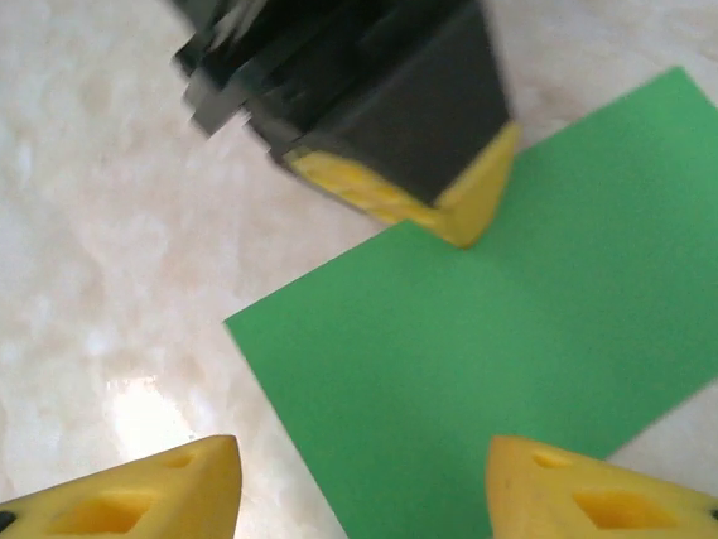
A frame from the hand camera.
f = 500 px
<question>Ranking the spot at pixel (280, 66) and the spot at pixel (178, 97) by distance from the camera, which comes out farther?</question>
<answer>The spot at pixel (178, 97) is more distant.</answer>
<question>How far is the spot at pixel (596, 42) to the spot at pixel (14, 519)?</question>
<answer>My estimate is 10.5 inches.</answer>
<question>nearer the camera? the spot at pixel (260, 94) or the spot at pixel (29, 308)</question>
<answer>Looks like the spot at pixel (260, 94).</answer>
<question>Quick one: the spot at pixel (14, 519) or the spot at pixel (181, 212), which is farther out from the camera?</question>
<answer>I'd go with the spot at pixel (181, 212).</answer>
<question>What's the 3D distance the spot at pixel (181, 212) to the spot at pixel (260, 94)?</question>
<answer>It comes to 4.6 inches.</answer>
